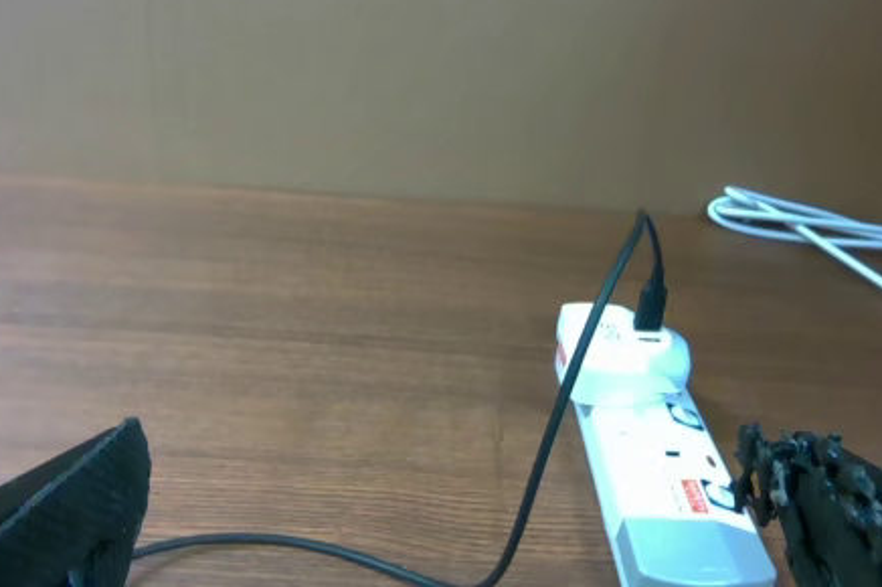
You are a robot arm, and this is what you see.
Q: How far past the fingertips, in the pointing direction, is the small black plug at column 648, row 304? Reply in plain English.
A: That'd be 234 millimetres.
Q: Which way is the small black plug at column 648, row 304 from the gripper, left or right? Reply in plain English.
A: That's right.
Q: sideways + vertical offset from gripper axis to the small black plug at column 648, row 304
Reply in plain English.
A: It's 98 millimetres to the right and 118 millimetres down.
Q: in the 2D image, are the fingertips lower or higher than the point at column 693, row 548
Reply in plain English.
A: The fingertips are higher in the 2D image.
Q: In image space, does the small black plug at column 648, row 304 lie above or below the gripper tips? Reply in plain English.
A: In the picture, the small black plug at column 648, row 304 is above the gripper tips.
